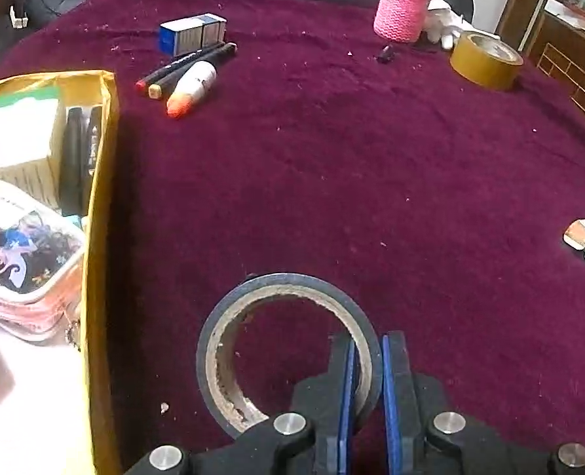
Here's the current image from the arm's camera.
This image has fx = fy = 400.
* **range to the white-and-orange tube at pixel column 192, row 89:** 33.9 cm
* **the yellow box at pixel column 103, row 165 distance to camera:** 22.8 cm
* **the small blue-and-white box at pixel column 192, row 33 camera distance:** 42.5 cm
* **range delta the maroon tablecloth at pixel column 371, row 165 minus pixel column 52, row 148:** 10.2 cm
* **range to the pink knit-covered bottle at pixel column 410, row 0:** 52.7 cm
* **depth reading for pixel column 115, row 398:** 16.9 cm
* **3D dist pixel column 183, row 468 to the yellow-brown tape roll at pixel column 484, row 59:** 60.0 cm
